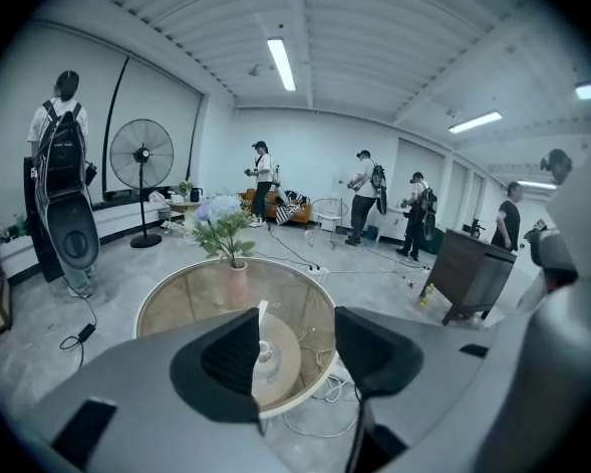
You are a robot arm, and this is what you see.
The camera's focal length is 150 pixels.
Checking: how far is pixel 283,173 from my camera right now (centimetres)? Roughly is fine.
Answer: 337cm
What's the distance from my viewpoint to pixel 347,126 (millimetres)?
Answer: 2911mm
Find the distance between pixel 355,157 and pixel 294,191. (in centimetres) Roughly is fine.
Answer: 163cm
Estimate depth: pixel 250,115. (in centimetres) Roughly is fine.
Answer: 301cm
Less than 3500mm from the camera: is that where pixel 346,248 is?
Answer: yes
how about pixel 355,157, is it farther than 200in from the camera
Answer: no
